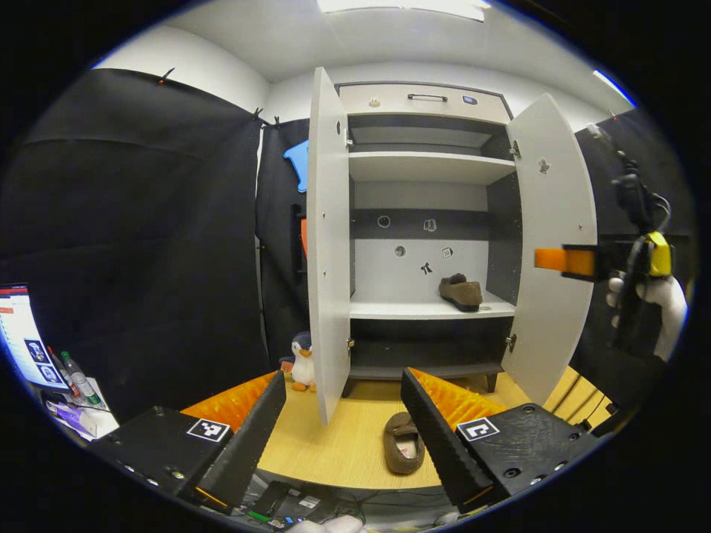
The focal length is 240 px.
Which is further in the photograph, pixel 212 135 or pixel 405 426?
pixel 212 135

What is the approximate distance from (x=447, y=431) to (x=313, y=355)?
0.958 feet

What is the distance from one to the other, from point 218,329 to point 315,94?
0.894 m

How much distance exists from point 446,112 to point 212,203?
2.813 ft

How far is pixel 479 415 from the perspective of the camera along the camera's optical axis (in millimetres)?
83

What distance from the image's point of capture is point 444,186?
743 millimetres

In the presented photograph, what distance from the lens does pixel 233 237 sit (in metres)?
0.836

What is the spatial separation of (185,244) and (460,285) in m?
0.834

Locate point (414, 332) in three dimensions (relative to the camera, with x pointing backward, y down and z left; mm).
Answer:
(-730, 245, -194)

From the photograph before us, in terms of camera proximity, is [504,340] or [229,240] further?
[229,240]

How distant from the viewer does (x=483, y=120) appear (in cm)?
51.1

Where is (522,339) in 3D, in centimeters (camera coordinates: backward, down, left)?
(-47.2, 20.9, -43.3)

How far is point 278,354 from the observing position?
1.030 m

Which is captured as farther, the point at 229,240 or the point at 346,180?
the point at 229,240

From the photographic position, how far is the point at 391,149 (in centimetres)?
75.6

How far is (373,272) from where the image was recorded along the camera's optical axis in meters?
0.792

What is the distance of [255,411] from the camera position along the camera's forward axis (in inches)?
3.50

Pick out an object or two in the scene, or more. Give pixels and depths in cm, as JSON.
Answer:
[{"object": "pale wooden floor", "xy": [330, 437], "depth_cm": 39.9}, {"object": "penguin toy", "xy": [302, 360], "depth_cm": 60.1}]
